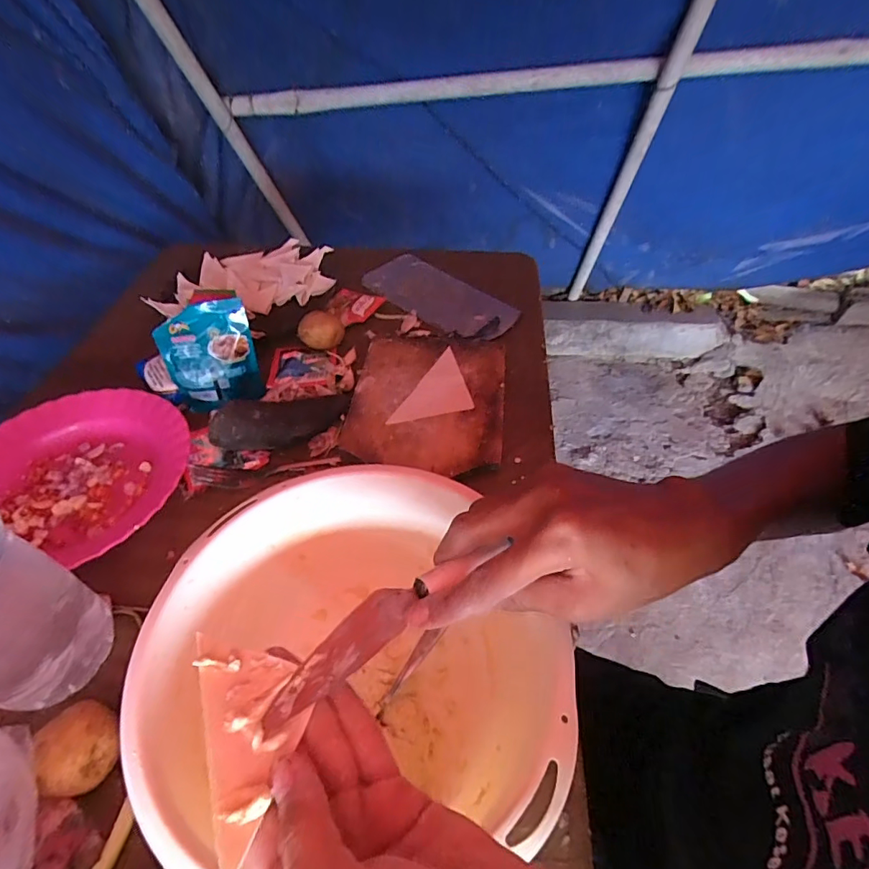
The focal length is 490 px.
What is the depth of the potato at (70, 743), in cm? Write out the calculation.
Opposite edges: (76, 702), (75, 797)
True span: about 6.1 cm
Span in the image = sqrt((76 - 75)^2 + (797 - 702)^2) = 95 px
Distance = focal length * true span / span in the image = 490 * 6.1 / 95 = 31.5 cm
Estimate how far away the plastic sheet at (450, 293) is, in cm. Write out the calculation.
Opposite edges: (378, 267), (504, 333)
True span: about 19.6 cm
Span in the image = sqrt((504 - 378)^2 + (333 - 267)^2) = 142 px
Distance = focal length * true span / span in the image = 490 * 19.6 / 142 = 67.6 cm
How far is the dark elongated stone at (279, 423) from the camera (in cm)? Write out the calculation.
Opposite edges: (210, 418), (348, 409)
True span: about 14.0 cm
Span in the image = sqrt((348 - 210)^2 + (418 - 409)^2) = 138 px
Distance = focal length * true span / span in the image = 490 * 14.0 / 138 = 49.7 cm
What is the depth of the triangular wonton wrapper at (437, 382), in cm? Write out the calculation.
Opposite edges: (450, 347), (387, 424)
True span: about 11.1 cm
Span in the image = sqrt((450 - 387)^2 + (424 - 347)^2) = 99 px
Distance = focal length * true span / span in the image = 490 * 11.1 / 99 = 54.9 cm
